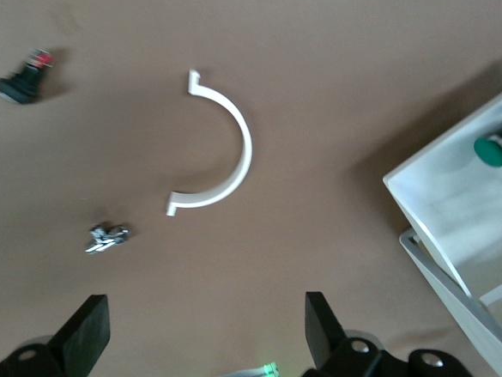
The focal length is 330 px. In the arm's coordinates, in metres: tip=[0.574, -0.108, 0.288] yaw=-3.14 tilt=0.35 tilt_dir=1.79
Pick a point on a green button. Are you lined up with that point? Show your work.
Green button: pixel (487, 149)
Going straight down, the gripper lands at: (203, 129)
Error right in the image ≈ 0.336 m
Error up in the image ≈ -0.018 m
Image right, in the arm's axes = (cos(yaw), sin(yaw)) = (cos(-3.14), sin(-3.14)) = (-1.000, -0.002)
Image up, in the arm's axes = (-sin(yaw), cos(yaw)) = (0.002, -1.000)
Move = error right * image right + error up * image up = 0.336 * (-1.000, -0.002) + (-0.018) * (0.002, -1.000) = (-0.336, 0.017) m
Target = tip + move = (0.574, -0.108) + (-0.336, 0.017) = (0.238, -0.091) m
Distance to move = sqrt((-0.336)^2 + 0.017^2) = 0.336 m
Lined up (within 0.02 m)? 0.336 >= 0.02, so no
